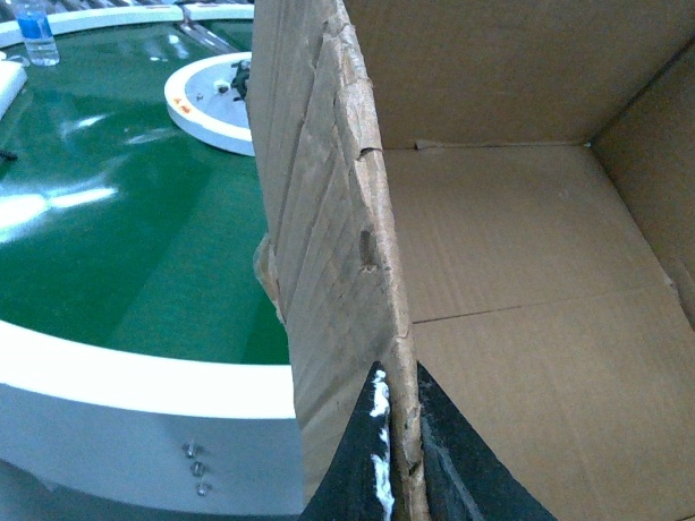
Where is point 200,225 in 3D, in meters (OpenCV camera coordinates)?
(-0.226, -0.053, 0.711)

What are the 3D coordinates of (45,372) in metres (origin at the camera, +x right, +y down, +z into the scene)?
(-0.267, 0.099, 0.404)

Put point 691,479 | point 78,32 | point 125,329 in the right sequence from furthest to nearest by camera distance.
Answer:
point 78,32, point 125,329, point 691,479

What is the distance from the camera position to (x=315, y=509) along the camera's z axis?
0.06 meters

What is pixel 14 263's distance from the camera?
60.6cm

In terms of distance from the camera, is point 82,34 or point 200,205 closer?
point 200,205

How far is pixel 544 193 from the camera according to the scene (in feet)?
1.22

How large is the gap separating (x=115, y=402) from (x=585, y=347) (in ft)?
1.24

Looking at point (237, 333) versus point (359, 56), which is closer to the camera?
point (359, 56)

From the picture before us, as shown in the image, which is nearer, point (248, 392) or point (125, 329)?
point (248, 392)

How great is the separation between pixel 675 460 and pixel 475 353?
142 mm

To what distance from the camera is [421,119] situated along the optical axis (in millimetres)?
341

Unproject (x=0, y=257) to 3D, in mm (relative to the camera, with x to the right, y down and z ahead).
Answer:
(-456, -4, 607)

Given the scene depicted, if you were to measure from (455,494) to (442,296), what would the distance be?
0.794ft

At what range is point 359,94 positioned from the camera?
0.321 feet

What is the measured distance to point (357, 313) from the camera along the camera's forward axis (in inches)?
3.96

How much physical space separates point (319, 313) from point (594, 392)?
0.23 meters

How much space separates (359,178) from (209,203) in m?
0.71

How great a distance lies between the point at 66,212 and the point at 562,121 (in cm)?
68.2

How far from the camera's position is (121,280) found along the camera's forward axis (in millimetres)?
598

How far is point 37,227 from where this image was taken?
0.66m

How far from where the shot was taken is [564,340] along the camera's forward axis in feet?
0.99

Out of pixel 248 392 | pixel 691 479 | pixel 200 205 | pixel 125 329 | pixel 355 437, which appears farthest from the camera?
pixel 200 205
